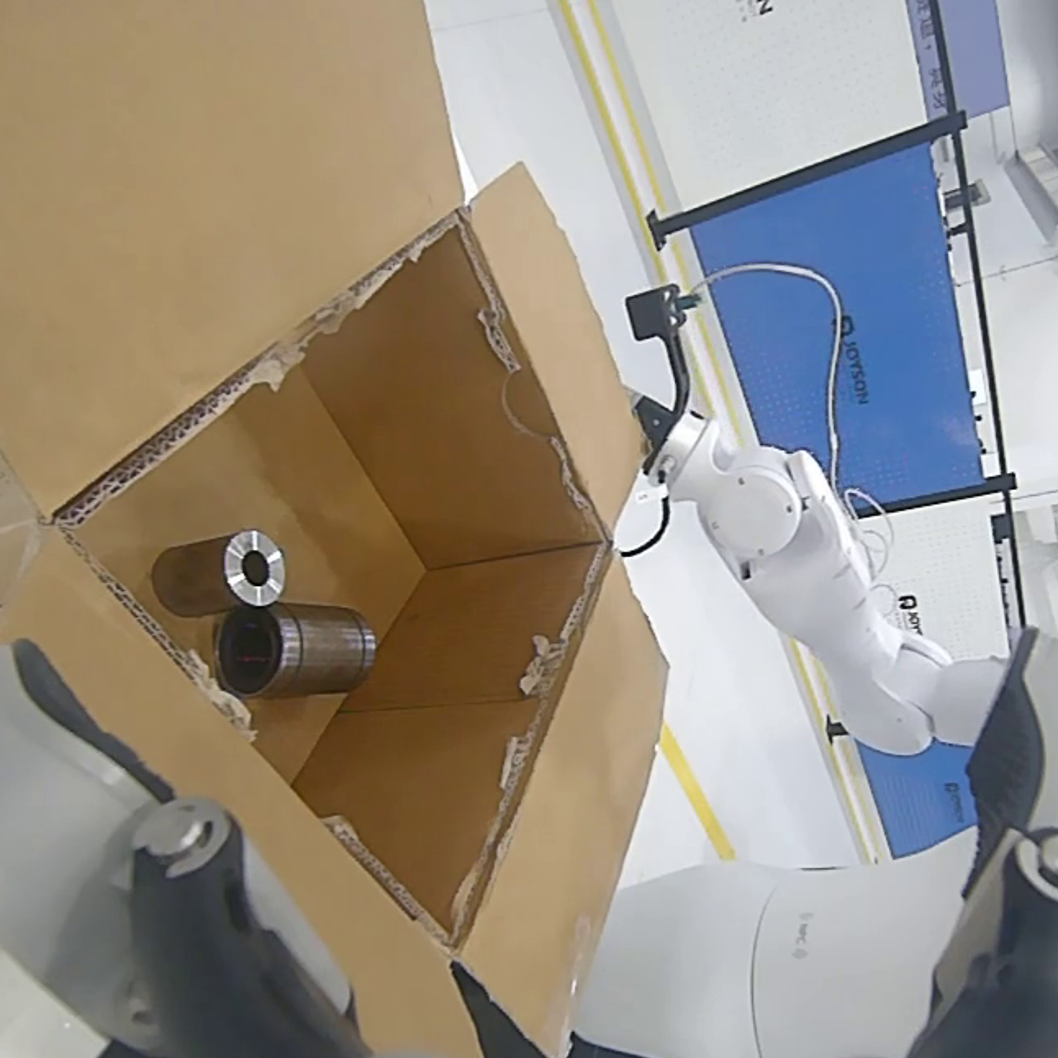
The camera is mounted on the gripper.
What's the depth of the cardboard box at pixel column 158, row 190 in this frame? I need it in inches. Approx. 8.5in.
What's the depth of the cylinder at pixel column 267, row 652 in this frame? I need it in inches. Approx. 16.1in.
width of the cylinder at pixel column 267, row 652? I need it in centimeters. Approx. 4.6cm.
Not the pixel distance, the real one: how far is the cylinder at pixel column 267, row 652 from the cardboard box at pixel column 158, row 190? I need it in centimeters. Approx. 24.7cm.
